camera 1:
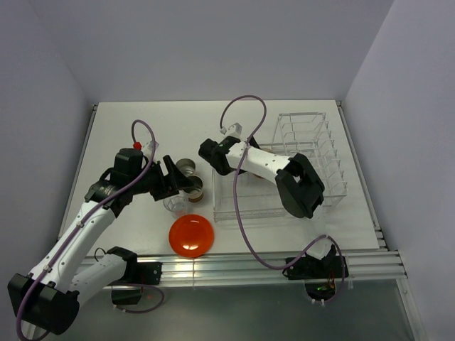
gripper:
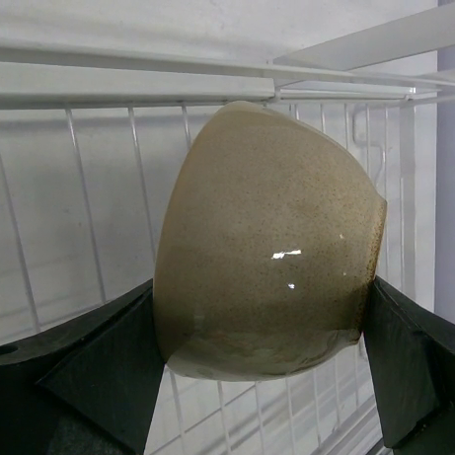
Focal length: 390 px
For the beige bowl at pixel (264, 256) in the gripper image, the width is 6.9 cm.
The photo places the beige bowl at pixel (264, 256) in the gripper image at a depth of 11.4 cm.
